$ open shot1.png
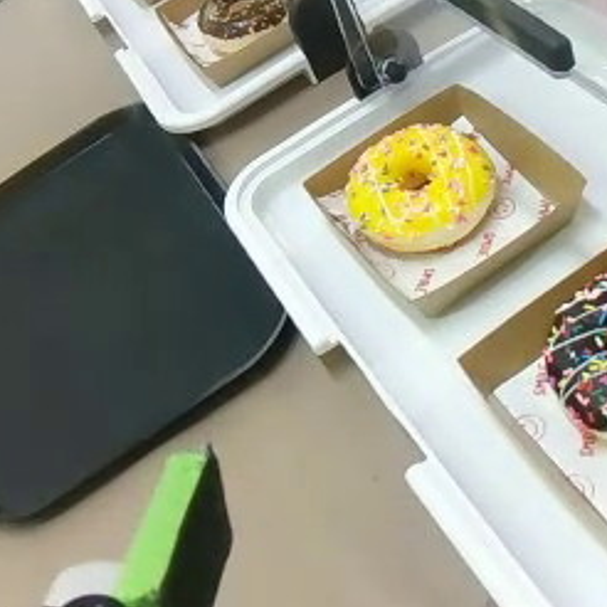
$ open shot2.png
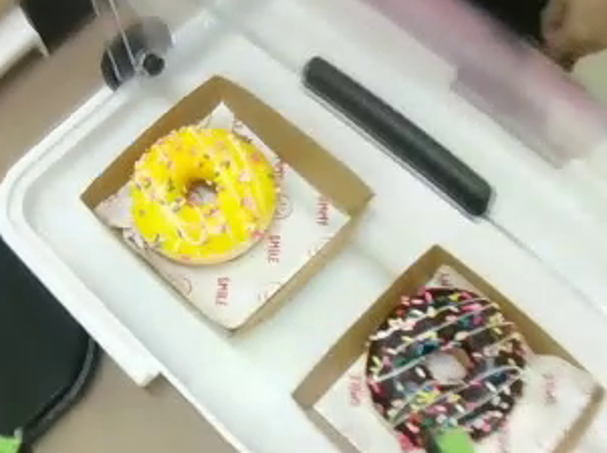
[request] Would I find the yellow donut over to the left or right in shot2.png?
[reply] Left
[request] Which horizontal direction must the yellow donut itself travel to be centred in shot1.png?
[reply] Left
